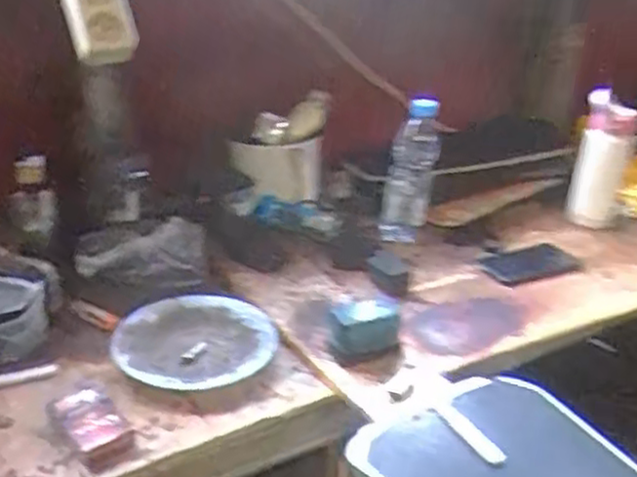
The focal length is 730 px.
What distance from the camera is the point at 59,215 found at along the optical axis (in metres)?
1.024

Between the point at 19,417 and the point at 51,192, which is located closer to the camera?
the point at 19,417

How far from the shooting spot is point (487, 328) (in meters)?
1.003

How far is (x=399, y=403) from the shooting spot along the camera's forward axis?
818mm

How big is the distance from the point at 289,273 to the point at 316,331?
0.148 m

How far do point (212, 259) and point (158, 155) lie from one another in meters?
0.205

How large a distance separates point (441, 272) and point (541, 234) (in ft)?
0.725

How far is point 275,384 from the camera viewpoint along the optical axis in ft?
2.797

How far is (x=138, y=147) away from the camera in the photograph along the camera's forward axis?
1095 millimetres

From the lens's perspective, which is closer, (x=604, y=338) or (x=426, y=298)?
(x=426, y=298)

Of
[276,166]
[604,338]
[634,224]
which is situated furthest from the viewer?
[604,338]

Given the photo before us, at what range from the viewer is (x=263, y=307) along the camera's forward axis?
3.197 feet

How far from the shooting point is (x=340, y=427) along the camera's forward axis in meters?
0.890

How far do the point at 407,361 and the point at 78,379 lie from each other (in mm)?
384

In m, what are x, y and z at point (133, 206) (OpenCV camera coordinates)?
(-0.282, -0.049, 1.114)

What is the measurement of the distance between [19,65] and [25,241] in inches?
9.52

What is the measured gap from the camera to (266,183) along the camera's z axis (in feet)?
3.940

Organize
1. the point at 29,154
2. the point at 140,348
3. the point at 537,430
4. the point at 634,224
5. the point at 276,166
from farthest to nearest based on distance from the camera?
the point at 634,224 > the point at 276,166 > the point at 29,154 > the point at 140,348 > the point at 537,430

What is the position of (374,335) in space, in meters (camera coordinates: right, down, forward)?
(0.066, 0.115, 0.876)

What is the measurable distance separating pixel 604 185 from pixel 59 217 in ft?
3.064

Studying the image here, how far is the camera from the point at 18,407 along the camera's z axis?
0.801 meters

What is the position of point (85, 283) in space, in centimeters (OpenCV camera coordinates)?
(-30.7, 5.9, 96.5)

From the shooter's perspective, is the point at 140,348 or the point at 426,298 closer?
the point at 140,348
